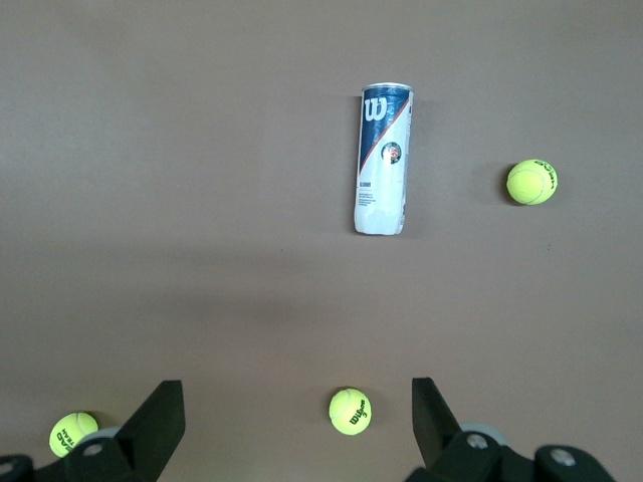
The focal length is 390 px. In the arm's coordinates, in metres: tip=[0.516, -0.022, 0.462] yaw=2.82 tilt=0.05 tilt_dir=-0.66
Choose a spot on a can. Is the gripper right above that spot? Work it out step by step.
Can: pixel (384, 159)
Spot straight below the gripper: (327, 250)
Error right in the picture ≈ 0.082 m
Error up in the picture ≈ 0.136 m
Picture right, in the arm's axes = (cos(yaw), sin(yaw)) = (cos(2.82), sin(2.82)) = (-0.949, 0.316)
Picture up, in the arm's axes = (-sin(yaw), cos(yaw)) = (-0.316, -0.949)
Move = error right × picture right + error up × picture up = 0.082 × (-0.949, 0.316) + 0.136 × (-0.316, -0.949) = (-0.121, -0.103) m
New position = tip + move = (0.516, -0.022) + (-0.121, -0.103) = (0.395, -0.125) m
Distance to move = √((-0.121)² + (-0.103)²) = 0.159 m
Lined up (within 0.02 m)? 0.159 ≥ 0.02, so no
